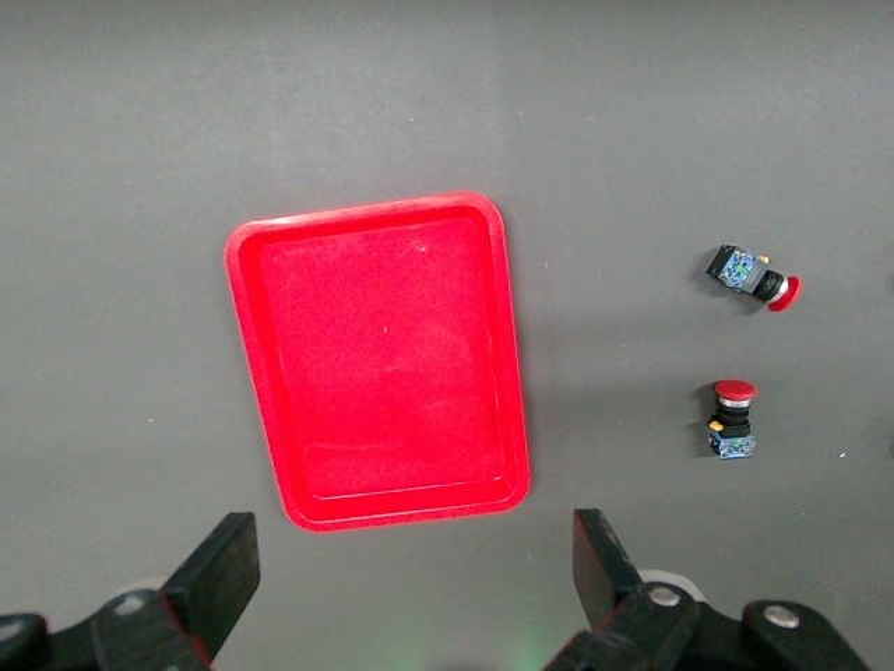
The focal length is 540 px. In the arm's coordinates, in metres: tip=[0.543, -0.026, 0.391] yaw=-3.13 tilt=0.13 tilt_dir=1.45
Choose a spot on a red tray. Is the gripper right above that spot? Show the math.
Red tray: at (377, 357)
Where the gripper would land: (447, 317)
Offset right in the image ≈ -0.072 m
Offset up in the image ≈ -0.041 m
Image right, in the arm's axes = (cos(yaw), sin(yaw)) = (cos(-3.13), sin(-3.13)) = (-1.000, -0.012)
Image up, in the arm's axes = (-sin(yaw), cos(yaw)) = (0.012, -1.000)
Move = offset right × image right + offset up × image up = -0.072 × (-1.000, -0.012) + (-0.041) × (0.012, -1.000) = (0.072, 0.042) m
New position = tip + move = (0.543, -0.026) + (0.072, 0.042) = (0.615, 0.016) m
Distance to move = √(0.072² + 0.042²) = 0.083 m
Lined up (within 0.02 m)? 0.083 ≥ 0.02, so no
